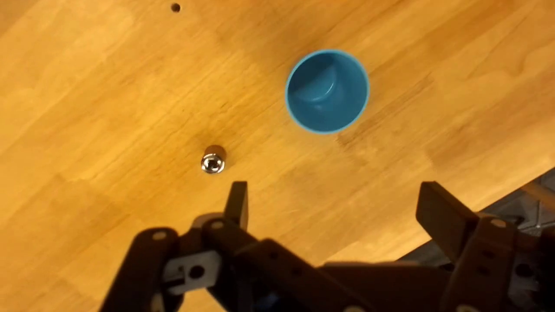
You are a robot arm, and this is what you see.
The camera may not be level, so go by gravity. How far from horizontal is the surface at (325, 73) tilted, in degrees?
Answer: 5 degrees
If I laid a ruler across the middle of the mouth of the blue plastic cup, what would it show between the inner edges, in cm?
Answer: 7.1 centimetres
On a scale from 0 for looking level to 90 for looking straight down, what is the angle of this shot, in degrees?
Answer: 67 degrees
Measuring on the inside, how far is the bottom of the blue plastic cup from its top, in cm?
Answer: 7.9 centimetres
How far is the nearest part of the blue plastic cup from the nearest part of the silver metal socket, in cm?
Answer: 9.5 centimetres
